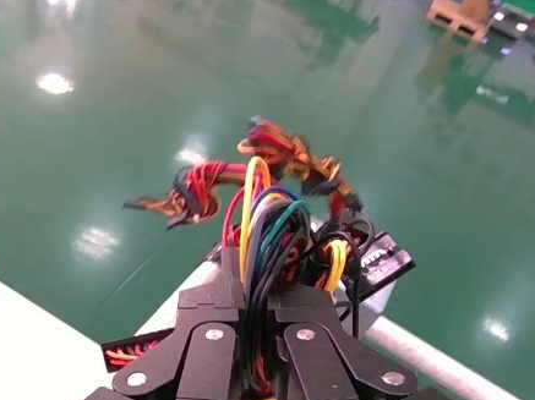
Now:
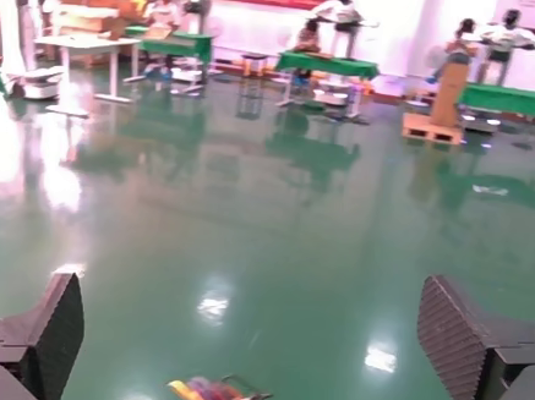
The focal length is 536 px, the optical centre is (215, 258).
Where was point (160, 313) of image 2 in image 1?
[149, 132]
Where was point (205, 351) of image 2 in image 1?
hidden
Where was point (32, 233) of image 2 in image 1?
[35, 26]
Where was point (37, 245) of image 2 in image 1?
[31, 40]
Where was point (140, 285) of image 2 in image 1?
[134, 102]
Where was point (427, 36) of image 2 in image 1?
out of view
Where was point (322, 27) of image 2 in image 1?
out of view
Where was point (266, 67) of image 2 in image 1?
out of view
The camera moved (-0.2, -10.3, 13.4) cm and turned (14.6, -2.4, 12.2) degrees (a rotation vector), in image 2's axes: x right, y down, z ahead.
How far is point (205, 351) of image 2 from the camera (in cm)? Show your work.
Match in image 1: hidden, so can't triangulate
Depth ≈ 179.8 cm
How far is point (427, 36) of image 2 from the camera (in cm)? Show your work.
Match in image 1: out of view, so can't triangulate
Depth ≈ 535.9 cm
